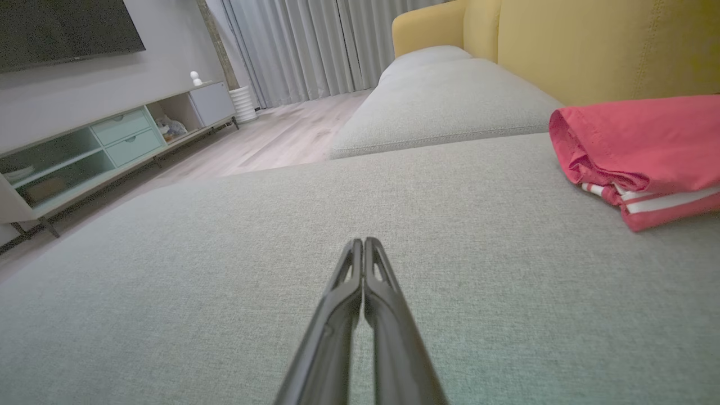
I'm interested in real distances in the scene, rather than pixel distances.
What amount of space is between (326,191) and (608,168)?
0.27 metres

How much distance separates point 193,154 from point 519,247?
9.078 ft

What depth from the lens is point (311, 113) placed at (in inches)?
111.98

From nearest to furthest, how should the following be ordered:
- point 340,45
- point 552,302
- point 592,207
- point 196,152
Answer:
point 552,302
point 592,207
point 196,152
point 340,45

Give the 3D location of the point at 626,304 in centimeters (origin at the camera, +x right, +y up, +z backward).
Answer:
(15.5, -4.6, -15.5)

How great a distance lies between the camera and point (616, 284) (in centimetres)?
16.6

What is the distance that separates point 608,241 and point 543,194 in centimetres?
6.9

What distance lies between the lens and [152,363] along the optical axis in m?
0.20

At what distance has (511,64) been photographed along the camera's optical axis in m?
1.08

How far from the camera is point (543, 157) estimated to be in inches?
12.18

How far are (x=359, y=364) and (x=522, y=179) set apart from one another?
0.771 ft

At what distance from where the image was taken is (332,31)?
3199 mm

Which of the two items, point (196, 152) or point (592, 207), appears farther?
point (196, 152)

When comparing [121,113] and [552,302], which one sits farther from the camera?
[121,113]

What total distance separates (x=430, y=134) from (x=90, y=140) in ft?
7.09

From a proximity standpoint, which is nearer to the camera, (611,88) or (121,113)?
(611,88)

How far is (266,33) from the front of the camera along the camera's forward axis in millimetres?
3334

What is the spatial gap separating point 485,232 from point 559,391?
11.7 cm

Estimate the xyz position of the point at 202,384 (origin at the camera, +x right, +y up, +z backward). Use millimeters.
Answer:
(-103, -104, -177)

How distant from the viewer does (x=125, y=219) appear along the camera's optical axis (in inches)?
17.10

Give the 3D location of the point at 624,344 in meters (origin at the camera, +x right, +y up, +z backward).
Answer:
(0.140, -0.064, -0.140)

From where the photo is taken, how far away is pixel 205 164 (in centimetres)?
207.3

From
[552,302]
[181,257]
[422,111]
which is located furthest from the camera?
[422,111]
